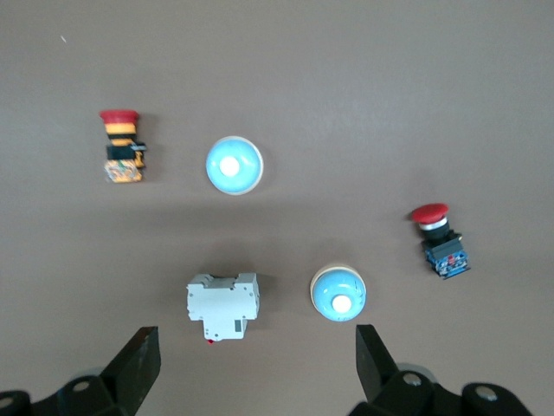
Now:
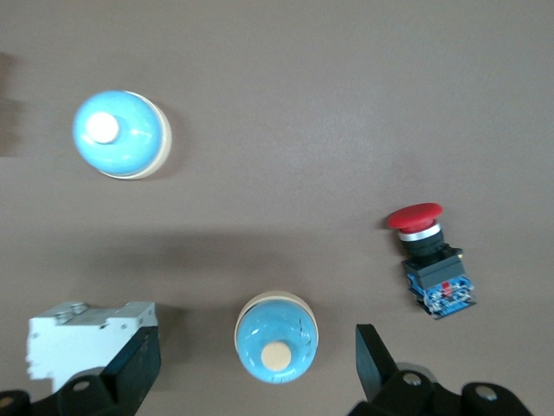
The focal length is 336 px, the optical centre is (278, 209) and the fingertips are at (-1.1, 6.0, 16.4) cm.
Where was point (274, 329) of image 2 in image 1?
[338, 288]
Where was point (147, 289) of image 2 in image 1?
[251, 264]
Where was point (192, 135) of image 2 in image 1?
[277, 161]
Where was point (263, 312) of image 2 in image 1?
[330, 278]
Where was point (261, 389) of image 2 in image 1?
[332, 325]
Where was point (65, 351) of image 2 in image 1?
[210, 304]
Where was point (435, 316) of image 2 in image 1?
[443, 277]
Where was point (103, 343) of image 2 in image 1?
[233, 299]
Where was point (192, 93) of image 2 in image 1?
[275, 133]
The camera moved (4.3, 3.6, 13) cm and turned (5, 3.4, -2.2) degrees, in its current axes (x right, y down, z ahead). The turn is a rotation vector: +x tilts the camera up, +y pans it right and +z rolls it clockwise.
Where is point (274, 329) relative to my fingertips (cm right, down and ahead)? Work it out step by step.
In image 1: (338, 288)
Lens distortion: small
Without the rotation = (338, 288) rotated by (-5, -3.4, 2.2) degrees = (315, 321)
Parallax in x = 315 − 274 = 41 px
Pixels from centre = 315 − 278 = 37 px
Depth = (focal length × move right − pixels from centre × move ahead) ÷ parallax = (336 × 4.3 − 37 × 13) ÷ 41 = (1444.8 − 481) ÷ 41 = 963.8 ÷ 41 = 23.5 cm
Right of the camera = (x − centre x) × depth ÷ focal length = (274 − 278) × 23.5 ÷ 336 = -0.3 cm
Down from the camera = (y − centre y) × depth ÷ focal length = (329 − 209) × 23.5 ÷ 336 = 8.4 cm
From the fingertips = (right, down, depth) − fingertips = (-0.3, 8.4, 23.5) − (-1.1, 6.0, 16.4) = (0.8, 2.4, 7.1) cm
Between the fingers? no
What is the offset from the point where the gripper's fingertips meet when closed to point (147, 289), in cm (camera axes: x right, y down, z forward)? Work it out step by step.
In image 1: (251, 264)
Lens distortion: small
Without the rotation = (251, 264) rotated by (-5, -3.4, 2.2) degrees = (227, 294)
Parallax in x = 227 − 147 = 80 px
Pixels from centre = 227 − 278 = -51 px
Depth = (focal length × move right − pixels from centre × move ahead) ÷ parallax = (336 × 4.3 − (-51) × 13) ÷ 80 = (1444.8 − (-663)) ÷ 80 = 2107.8 ÷ 80 = 26.3 cm
Right of the camera = (x − centre x) × depth ÷ focal length = (147 − 278) × 26.3 ÷ 336 = -10.3 cm
Down from the camera = (y − centre y) × depth ÷ focal length = (289 − 209) × 26.3 ÷ 336 = 6.3 cm
From the fingertips = (right, down, depth) − fingertips = (-10.3, 6.3, 26.3) − (-1.1, 6.0, 16.4) = (-9.2, 0.3, 9.9) cm
Between the fingers? no
